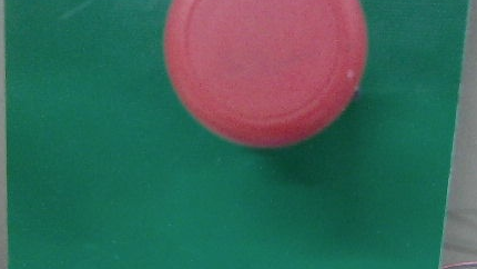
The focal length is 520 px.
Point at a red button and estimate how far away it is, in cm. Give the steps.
Location: (266, 28)
Edges: (164, 42), (366, 42)
Span in pixels = 366 - 164 = 202 px
True span: about 5.1 cm
Depth = focal length * true span / span in pixels = 520 * 5.1 / 202 = 13.1 cm
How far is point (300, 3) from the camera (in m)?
0.12
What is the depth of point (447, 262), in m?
0.25
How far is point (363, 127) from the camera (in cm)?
16.7
